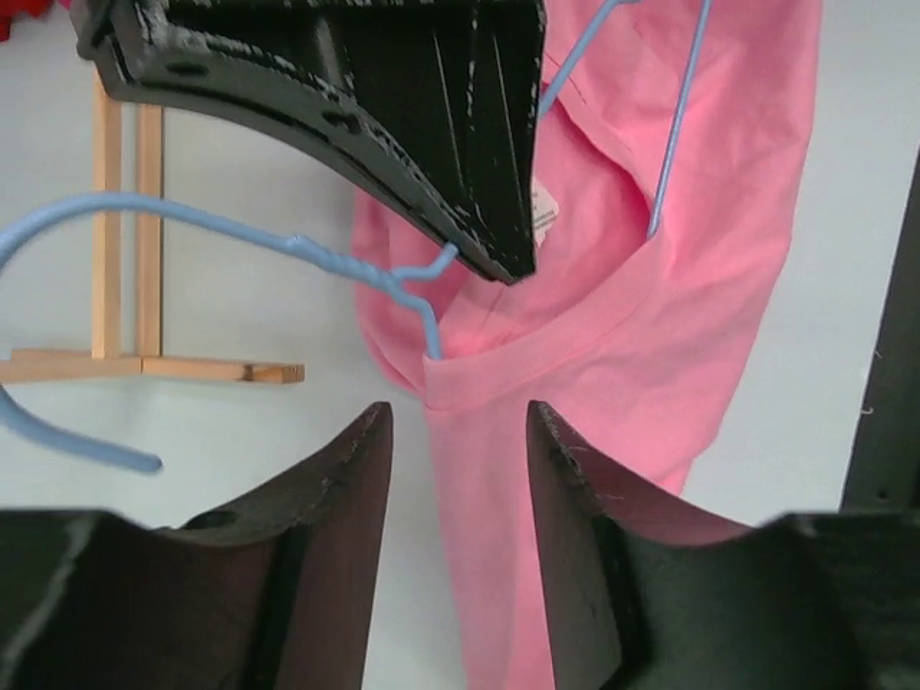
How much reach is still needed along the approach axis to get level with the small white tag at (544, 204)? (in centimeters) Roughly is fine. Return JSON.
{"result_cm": 18}
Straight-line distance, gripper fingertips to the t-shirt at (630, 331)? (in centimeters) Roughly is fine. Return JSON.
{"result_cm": 16}
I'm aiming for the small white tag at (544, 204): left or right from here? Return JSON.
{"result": "right"}
